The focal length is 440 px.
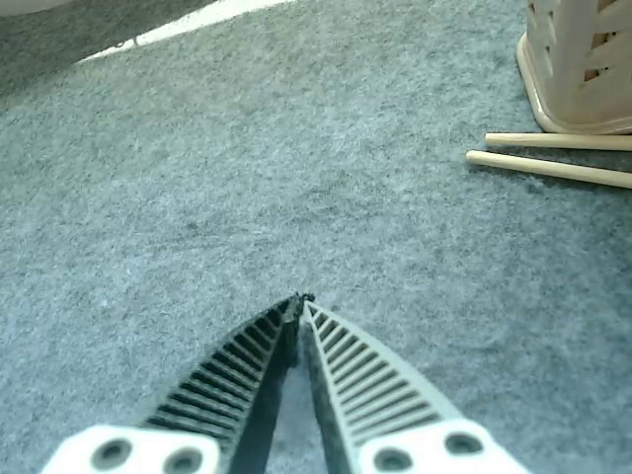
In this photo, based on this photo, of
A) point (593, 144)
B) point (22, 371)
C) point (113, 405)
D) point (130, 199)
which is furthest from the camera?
point (130, 199)

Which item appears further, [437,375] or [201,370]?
[437,375]

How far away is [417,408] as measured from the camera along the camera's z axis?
7.8 cm

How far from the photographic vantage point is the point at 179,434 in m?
0.074

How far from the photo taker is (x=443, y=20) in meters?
0.247

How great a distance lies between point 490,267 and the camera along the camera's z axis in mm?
174

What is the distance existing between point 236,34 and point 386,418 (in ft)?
0.983

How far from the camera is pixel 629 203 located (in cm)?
16.6

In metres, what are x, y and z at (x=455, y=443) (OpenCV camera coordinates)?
(0.022, 0.032, 0.070)

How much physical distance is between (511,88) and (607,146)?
5.4cm

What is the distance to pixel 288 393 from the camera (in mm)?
178

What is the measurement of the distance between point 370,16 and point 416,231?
0.499ft

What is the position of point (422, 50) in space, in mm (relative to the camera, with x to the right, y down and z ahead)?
(57, -101, 241)

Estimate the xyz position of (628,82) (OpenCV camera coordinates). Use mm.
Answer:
(111, -55, 158)

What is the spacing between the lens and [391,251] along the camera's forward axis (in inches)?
7.54

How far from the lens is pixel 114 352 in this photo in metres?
0.220

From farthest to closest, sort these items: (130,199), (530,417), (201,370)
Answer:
(130,199)
(530,417)
(201,370)

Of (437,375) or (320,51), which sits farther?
(320,51)

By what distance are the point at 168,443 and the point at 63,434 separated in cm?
17.8

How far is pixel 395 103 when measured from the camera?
23.0 cm

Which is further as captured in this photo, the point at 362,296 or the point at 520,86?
the point at 520,86

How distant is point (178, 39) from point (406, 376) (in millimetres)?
327

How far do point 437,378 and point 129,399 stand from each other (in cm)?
13.8
